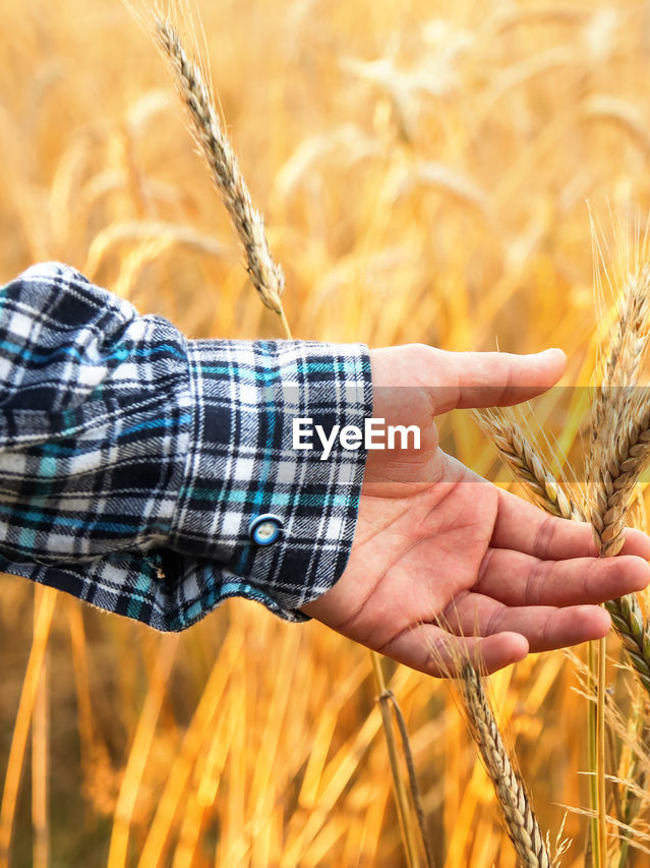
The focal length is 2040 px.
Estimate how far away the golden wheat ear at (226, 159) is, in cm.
77.5
